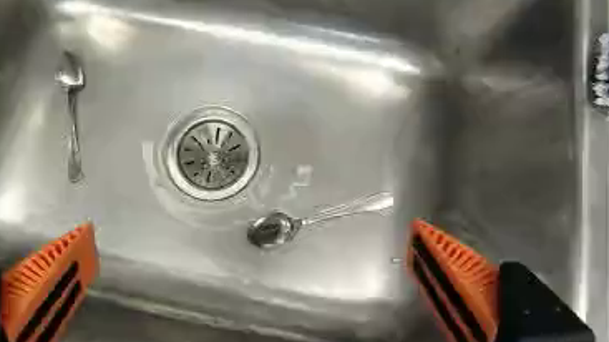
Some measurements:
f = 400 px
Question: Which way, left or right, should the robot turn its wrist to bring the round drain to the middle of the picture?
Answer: Left

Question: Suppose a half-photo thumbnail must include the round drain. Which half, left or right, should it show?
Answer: Left

